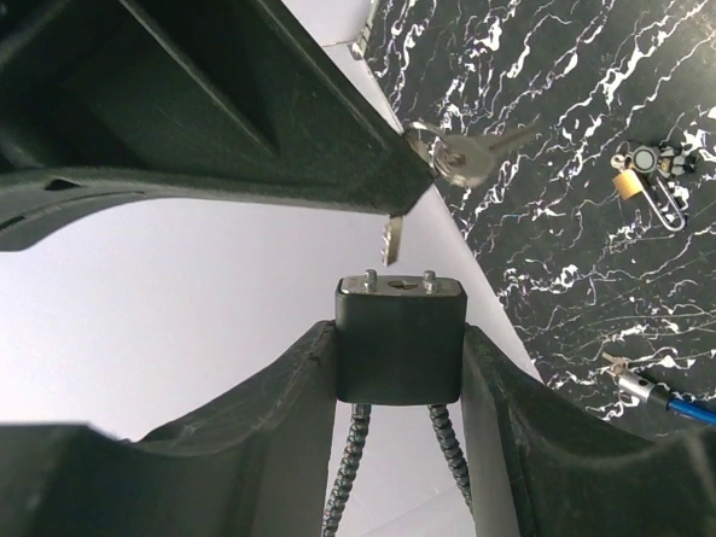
The point at (706,22) appears at a camera distance of 406mm.
The distance from the camera to the lock at (399,361) is 132mm.
The camera depth at the point at (304,190) is 123mm.
Seen from the camera, the point at (198,39) lies at a depth of 119mm.
The 3D distance between the point at (308,139) and the point at (706,22) comes to 450mm.
In this image, the point at (153,290) is behind the point at (308,139) by roughly 635mm.
Between the point at (230,410) and the point at (698,250), the lens is nearest to the point at (230,410).
The distance from the point at (698,250) to the lock at (399,361) is 476mm.
